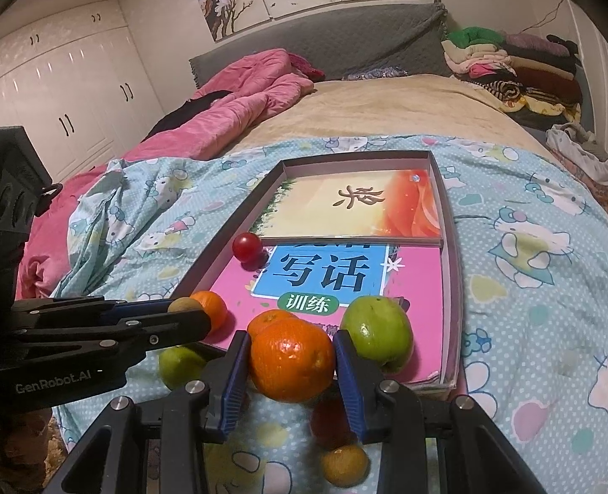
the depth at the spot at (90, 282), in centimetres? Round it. The depth is 31 cm.
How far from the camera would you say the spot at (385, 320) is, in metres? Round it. About 0.13 m from the camera.
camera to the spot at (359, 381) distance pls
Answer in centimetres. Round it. About 8 cm from the camera.
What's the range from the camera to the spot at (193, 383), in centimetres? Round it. 7 cm or so.
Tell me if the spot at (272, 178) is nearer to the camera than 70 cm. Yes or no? yes
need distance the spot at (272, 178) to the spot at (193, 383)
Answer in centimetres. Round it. 32 cm or so.
